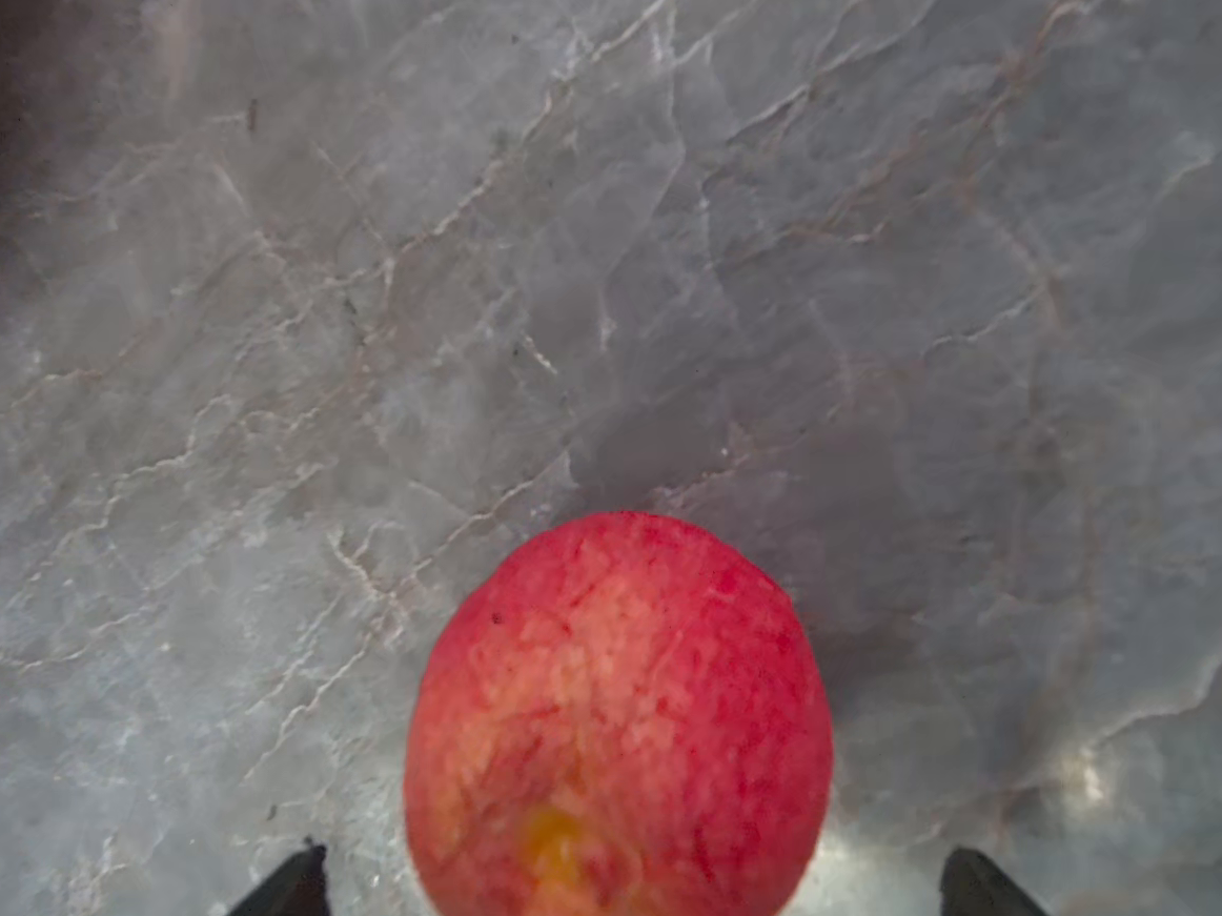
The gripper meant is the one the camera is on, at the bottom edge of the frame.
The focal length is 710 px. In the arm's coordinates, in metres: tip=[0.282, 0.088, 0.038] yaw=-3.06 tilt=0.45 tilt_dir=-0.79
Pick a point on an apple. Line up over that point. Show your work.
Apple: at (616, 754)
Going straight down, the gripper lands at: (627, 889)
Gap right in the picture ≈ 0.005 m
Gap up in the picture ≈ 0.028 m
Picture right, in the arm's axes = (cos(yaw), sin(yaw)) = (cos(-3.06), sin(-3.06)) = (-0.997, -0.082)
Picture up, in the arm's axes = (-sin(yaw), cos(yaw)) = (0.082, -0.997)
Move = gap right × picture right + gap up × picture up = 0.005 × (-0.997, -0.082) + 0.028 × (0.082, -0.997) = (-0.003, -0.028) m
Goal = tip + move = (0.282, 0.088) + (-0.003, -0.028) = (0.279, 0.060) m
Distance to move = √((-0.003)² + (-0.028)²) = 0.028 m
Lined up before moving (within 0.02 m)? 0.028 ≥ 0.02, so no
